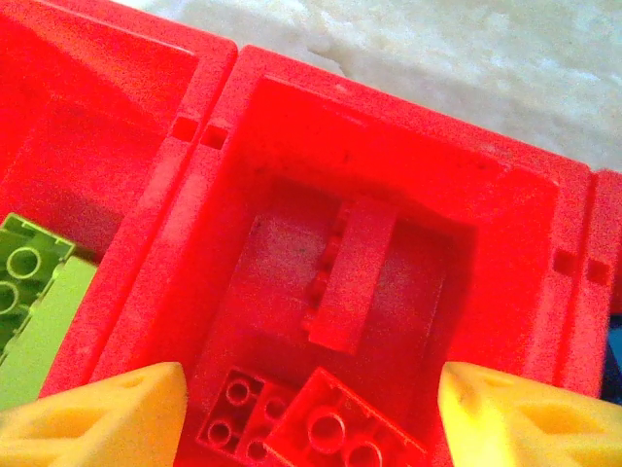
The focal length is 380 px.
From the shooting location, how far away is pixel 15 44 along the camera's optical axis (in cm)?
15.0

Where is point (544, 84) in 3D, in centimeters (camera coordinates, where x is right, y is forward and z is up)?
(13.5, 21.9, 8.9)

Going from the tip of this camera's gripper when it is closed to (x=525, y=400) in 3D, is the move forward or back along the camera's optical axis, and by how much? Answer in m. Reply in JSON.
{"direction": "back", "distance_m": 0.023}

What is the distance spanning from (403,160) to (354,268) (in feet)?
0.153

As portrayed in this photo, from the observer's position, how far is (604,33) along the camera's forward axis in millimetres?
229

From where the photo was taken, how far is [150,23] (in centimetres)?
12.3

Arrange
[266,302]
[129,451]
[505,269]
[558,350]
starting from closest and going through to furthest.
[129,451]
[558,350]
[505,269]
[266,302]

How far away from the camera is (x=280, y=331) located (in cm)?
17.6

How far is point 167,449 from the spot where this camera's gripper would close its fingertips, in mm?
35

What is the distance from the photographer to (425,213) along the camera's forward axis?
0.561 ft

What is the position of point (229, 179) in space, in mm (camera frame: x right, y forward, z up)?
(-27, 126, 19)

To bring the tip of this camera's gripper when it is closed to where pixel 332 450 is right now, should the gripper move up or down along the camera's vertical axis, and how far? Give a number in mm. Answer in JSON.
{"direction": "down", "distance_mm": 37}

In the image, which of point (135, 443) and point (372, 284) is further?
point (372, 284)

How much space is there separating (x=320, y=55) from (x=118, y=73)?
0.111m

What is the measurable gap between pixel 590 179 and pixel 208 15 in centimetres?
20.6

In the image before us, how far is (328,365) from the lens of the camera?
0.174 m

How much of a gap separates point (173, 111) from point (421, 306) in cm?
14.3

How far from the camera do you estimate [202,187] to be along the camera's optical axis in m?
0.111

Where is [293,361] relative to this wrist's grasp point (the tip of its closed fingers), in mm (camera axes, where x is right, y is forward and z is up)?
(-9, 80, -21)

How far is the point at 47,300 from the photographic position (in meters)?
0.144

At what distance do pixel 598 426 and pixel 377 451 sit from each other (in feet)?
0.270

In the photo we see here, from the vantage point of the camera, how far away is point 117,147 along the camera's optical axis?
190 mm

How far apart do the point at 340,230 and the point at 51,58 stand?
0.137 meters

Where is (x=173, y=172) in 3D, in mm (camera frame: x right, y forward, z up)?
(-40, 112, 19)

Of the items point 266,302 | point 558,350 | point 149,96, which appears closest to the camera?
point 558,350

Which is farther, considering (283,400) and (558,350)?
(283,400)
